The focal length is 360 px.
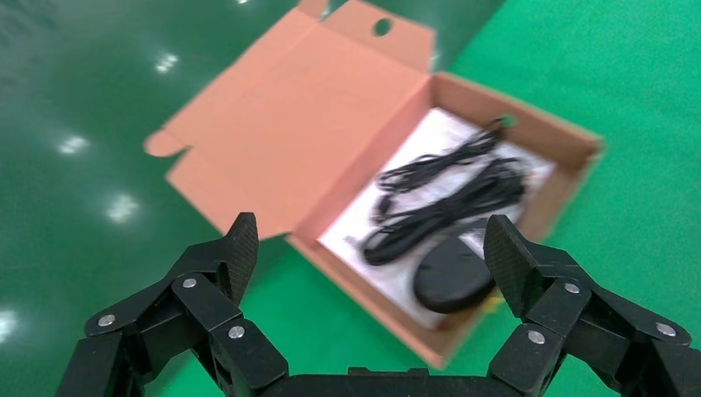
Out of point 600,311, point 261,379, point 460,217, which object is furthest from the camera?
point 460,217

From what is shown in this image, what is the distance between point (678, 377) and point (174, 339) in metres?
0.12

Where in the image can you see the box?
(529, 125)

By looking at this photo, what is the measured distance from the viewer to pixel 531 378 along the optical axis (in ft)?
0.24

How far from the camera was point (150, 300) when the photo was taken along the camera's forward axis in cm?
10.0

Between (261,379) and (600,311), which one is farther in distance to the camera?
(600,311)

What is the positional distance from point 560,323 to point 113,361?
4.11 inches

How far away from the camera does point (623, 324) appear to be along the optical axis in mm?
95

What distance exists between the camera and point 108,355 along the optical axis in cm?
8.0

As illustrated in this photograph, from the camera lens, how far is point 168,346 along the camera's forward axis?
0.10 m

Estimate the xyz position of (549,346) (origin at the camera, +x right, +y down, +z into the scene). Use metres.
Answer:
(0.045, 0.033, 0.081)

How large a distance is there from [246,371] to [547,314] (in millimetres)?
75

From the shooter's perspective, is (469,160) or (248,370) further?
(469,160)

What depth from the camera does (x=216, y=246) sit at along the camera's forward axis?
0.416ft

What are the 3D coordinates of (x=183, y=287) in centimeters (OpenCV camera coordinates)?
(-4.8, 2.4, 10.2)

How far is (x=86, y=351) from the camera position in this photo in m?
0.08

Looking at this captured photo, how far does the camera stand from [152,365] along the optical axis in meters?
0.10
